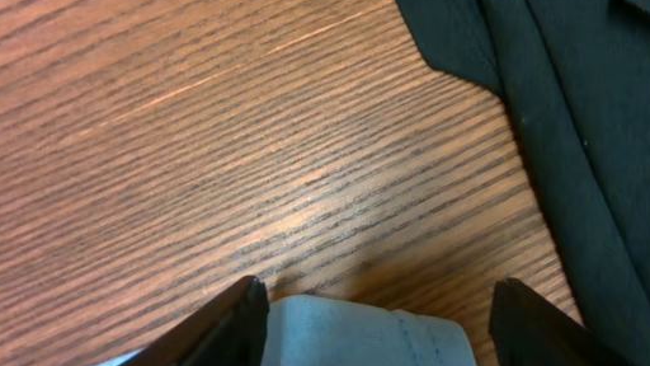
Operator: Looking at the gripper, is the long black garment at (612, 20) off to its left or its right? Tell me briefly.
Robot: That's right.
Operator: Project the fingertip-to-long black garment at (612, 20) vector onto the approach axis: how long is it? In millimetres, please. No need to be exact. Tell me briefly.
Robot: Roughly 50 millimeters.
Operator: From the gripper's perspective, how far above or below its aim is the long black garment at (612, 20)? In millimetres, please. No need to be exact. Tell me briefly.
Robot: Offset is 56 millimeters up.
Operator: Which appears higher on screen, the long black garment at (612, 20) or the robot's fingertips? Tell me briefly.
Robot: The long black garment at (612, 20) is higher in the picture.
